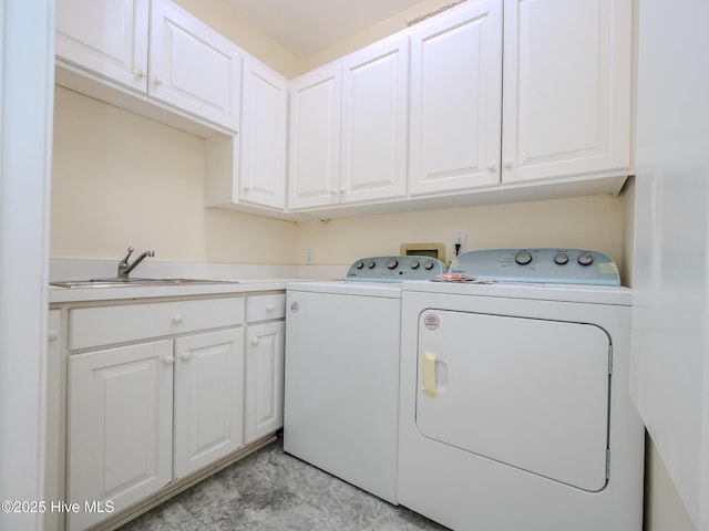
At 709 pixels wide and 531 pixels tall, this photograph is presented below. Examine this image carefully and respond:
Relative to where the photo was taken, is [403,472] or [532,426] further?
[403,472]

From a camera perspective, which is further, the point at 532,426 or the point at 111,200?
the point at 111,200

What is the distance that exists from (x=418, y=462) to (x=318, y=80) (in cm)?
210

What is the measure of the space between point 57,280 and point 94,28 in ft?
3.41

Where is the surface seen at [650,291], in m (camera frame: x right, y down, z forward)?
(0.56, 0.05, 0.60)

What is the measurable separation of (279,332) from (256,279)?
0.52m

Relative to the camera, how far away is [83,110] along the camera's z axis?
58.0 inches

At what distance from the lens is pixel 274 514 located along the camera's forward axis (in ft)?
4.24

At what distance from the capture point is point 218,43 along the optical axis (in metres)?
1.71

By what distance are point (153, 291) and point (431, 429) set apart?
3.86ft

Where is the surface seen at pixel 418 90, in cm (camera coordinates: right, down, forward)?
(32, -88, 162)

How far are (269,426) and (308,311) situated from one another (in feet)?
2.13

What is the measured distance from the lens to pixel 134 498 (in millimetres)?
1179

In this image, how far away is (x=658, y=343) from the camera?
0.54m

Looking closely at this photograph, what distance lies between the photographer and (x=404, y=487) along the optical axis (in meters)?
1.29

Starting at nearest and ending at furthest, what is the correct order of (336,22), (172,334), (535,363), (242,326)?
(535,363)
(172,334)
(242,326)
(336,22)

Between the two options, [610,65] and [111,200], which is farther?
[111,200]

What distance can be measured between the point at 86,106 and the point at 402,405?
6.36ft

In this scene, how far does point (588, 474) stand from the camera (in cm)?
96

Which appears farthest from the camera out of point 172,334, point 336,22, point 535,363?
point 336,22

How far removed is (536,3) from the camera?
4.31 ft

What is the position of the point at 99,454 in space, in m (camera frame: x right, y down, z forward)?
(-0.87, 0.64, 1.09)

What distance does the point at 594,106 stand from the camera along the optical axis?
121 cm
